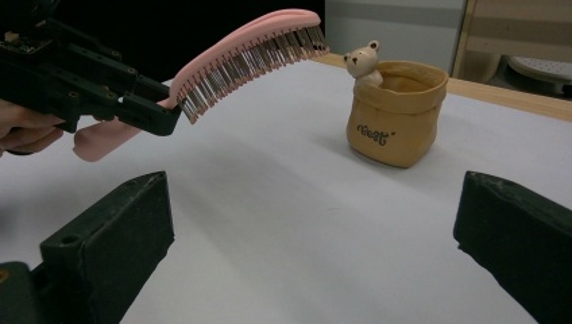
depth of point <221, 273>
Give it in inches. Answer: 8.3
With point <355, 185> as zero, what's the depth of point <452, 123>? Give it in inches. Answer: 2.3
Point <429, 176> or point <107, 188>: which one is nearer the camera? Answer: point <429, 176>
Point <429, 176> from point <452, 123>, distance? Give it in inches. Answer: 4.0
